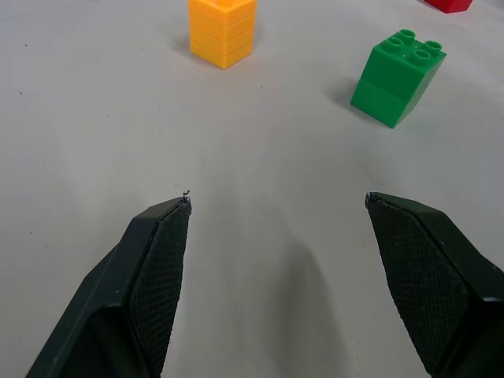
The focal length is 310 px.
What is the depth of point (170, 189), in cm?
13.9
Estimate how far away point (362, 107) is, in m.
0.19
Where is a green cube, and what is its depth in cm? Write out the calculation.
Position in the image: (403, 64)
Edges: (372, 115), (416, 40)
Apparent size = sqrt((416 - 372)**2 + (115 - 40)**2) = 87 px
Real size ~ 4.6 cm
Depth = focal length * real size / apparent size = 310 * 4.6 / 87 = 16.4 cm
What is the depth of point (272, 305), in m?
0.11
